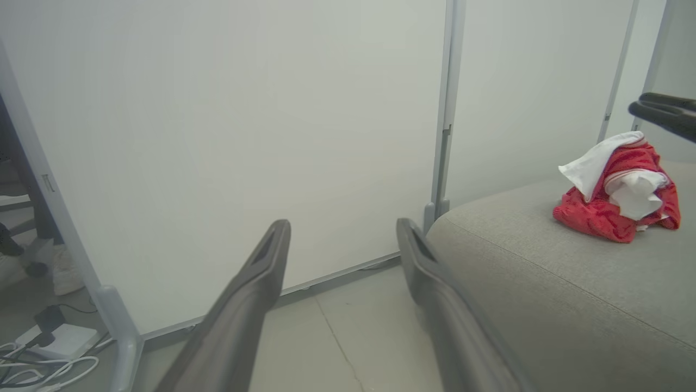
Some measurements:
Query: Could you estimate how far point (174, 59) is from the camera?
Result: Roughly 0.482 metres.
Query: Distance of point (636, 228) from the lens?
Result: Roughly 0.411 metres.
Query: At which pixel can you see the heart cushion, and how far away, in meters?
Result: Not found.
Query: Point to the large grey upholstered seat cushion, then give the depth in meters.
Result: (544, 262), 0.411 metres
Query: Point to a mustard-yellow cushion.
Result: No mustard-yellow cushion visible.
